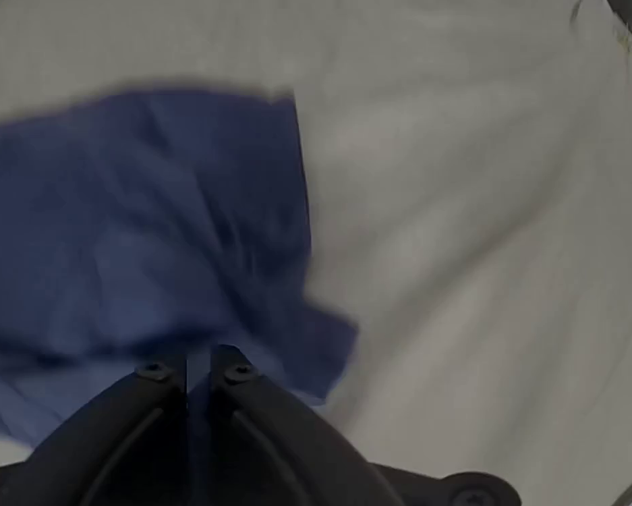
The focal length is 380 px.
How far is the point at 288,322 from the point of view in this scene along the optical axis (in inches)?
7.65

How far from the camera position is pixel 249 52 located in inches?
11.02

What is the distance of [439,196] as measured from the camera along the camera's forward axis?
245mm

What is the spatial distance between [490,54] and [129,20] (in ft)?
1.136

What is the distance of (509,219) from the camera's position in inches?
9.64

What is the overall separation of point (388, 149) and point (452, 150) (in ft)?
0.161

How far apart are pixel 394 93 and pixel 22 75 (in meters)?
0.330

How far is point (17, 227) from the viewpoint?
186 millimetres

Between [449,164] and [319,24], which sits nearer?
[449,164]

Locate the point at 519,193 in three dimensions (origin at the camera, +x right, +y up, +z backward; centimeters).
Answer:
(14.7, 3.4, -25.3)

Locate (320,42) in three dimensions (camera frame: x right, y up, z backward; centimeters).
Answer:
(1.2, 17.3, -29.2)

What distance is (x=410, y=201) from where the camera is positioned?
0.794 ft

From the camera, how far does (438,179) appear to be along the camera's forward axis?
0.251 meters

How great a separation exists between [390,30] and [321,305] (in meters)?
0.252

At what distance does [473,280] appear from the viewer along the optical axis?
228 mm

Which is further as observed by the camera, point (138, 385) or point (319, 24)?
point (319, 24)

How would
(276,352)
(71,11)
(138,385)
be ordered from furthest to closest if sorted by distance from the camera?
(71,11) → (276,352) → (138,385)

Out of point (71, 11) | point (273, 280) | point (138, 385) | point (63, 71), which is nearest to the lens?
point (138, 385)

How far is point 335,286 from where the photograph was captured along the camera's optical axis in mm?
218

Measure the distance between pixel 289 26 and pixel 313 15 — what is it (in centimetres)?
2.9

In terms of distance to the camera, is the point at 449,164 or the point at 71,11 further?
the point at 71,11

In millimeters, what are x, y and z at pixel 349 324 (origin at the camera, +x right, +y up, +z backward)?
(19, -38, -209)

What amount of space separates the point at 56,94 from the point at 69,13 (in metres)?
0.139
